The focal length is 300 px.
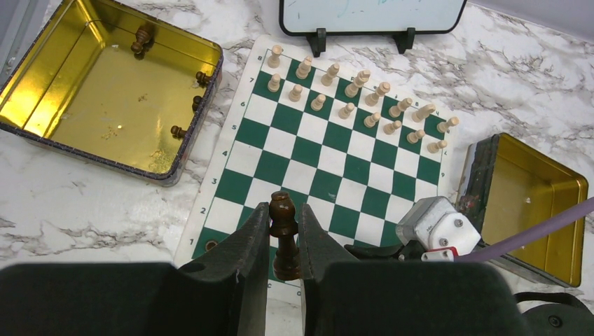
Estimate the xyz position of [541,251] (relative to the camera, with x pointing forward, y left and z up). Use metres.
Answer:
(0.461, -0.372, -0.123)

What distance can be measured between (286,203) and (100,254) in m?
0.281

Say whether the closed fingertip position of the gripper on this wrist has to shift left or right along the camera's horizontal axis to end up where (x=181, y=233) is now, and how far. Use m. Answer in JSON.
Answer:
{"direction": "left", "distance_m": 0.127}

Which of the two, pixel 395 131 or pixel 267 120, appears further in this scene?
pixel 395 131

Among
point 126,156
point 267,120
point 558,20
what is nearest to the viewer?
point 126,156

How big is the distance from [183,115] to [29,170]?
168mm

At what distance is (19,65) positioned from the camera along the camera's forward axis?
295mm

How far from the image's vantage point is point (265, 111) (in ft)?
1.322

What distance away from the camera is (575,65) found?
596 millimetres

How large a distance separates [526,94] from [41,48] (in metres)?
0.714

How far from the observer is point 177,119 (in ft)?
1.206

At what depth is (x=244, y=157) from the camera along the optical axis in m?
0.380

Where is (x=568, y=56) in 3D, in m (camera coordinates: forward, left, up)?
(0.598, -0.533, 0.229)

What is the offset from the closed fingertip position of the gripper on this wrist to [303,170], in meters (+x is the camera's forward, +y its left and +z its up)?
(0.248, -0.012, 0.020)

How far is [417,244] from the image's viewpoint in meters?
0.209

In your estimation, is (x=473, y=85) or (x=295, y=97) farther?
(x=473, y=85)

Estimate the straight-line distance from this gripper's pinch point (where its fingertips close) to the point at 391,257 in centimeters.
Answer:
18.0

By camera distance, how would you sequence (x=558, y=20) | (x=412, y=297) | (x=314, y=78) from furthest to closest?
(x=558, y=20), (x=314, y=78), (x=412, y=297)

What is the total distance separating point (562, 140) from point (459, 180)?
25.2 cm

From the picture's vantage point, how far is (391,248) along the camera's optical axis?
0.298 m

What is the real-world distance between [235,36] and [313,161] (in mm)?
206

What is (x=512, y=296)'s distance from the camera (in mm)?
33

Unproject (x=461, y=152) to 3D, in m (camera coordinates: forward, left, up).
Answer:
(0.472, -0.253, 0.029)

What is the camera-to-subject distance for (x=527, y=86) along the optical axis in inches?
21.54

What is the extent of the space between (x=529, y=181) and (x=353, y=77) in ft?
1.102

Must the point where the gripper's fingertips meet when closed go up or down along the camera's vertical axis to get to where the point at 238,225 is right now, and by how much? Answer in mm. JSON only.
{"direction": "down", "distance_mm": 46}

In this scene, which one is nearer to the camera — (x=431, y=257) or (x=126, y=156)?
(x=431, y=257)
